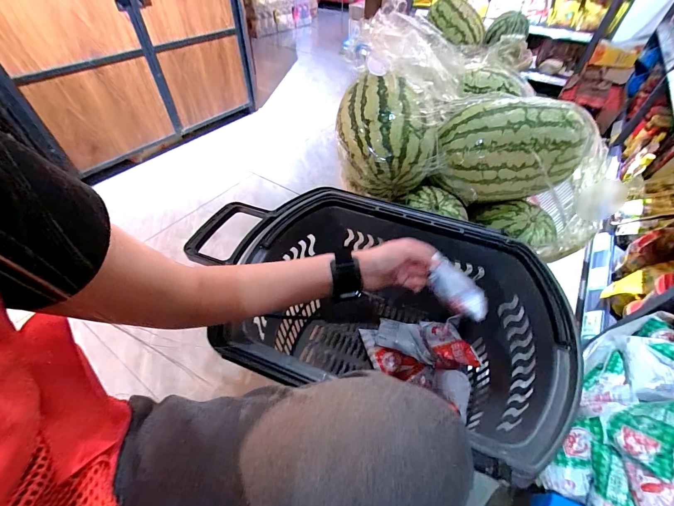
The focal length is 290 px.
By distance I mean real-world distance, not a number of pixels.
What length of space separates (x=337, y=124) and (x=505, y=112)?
1.191 feet

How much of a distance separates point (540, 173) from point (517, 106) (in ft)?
0.492

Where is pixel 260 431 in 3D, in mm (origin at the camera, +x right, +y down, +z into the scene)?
(-58, 136, 224)

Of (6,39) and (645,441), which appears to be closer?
(645,441)

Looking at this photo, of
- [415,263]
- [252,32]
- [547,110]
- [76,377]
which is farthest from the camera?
[252,32]

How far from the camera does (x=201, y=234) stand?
52.1cm

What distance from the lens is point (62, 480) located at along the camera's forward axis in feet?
0.730

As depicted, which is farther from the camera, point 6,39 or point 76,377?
point 6,39

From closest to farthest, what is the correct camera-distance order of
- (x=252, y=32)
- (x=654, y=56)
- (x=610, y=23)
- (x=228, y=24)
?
1. (x=228, y=24)
2. (x=654, y=56)
3. (x=610, y=23)
4. (x=252, y=32)

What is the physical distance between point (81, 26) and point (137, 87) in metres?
0.228

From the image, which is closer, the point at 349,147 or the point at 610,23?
the point at 349,147

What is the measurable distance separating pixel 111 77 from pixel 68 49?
0.450 feet

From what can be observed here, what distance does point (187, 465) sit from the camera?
0.242 m

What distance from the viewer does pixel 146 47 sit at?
1.077 m

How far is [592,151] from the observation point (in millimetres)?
644

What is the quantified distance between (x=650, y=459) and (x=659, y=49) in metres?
2.169

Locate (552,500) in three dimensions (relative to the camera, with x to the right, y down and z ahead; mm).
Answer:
(316, 362, 429)

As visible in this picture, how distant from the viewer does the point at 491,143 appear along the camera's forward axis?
0.620 m

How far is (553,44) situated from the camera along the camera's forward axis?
1.901 meters

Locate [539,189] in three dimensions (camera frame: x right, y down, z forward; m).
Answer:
(0.460, -0.144, 0.664)

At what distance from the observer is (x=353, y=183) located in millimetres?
681

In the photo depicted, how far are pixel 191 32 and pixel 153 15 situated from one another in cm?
15.8

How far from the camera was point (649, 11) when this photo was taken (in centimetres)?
172.0
